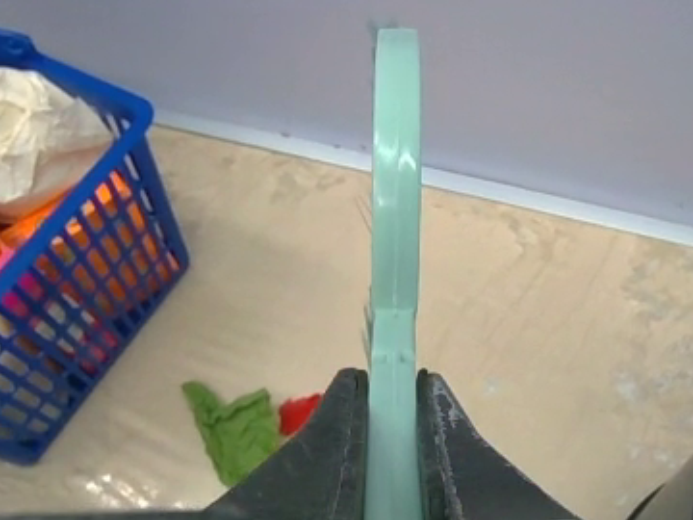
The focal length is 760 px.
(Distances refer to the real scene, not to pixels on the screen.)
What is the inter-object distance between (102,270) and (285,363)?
168 mm

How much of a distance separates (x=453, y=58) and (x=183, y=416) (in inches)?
14.82

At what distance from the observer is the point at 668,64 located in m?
0.55

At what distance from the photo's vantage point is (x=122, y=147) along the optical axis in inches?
21.45

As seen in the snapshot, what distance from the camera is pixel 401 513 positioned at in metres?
0.11

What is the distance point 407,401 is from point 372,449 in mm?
12

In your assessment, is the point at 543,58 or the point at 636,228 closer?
the point at 543,58

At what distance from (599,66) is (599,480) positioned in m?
0.32

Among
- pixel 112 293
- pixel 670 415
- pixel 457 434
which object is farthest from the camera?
pixel 112 293

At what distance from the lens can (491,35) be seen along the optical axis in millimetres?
600

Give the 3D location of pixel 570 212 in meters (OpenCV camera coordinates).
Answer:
(0.209, -0.044, 0.696)

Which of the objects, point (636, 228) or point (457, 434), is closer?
point (457, 434)

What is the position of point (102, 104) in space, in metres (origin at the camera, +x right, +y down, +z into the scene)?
(-0.179, -0.114, 0.579)

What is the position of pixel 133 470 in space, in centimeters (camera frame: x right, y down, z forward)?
(-17.4, 17.4, 62.8)

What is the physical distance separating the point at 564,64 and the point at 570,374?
9.84 inches

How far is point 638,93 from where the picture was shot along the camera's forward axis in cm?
58.7

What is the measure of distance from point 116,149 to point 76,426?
256 millimetres

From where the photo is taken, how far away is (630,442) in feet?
1.89

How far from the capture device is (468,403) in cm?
61.4

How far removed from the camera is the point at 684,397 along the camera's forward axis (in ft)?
1.93

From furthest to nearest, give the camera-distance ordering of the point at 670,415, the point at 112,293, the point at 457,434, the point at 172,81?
the point at 172,81, the point at 112,293, the point at 670,415, the point at 457,434

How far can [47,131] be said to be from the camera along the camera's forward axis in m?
0.55
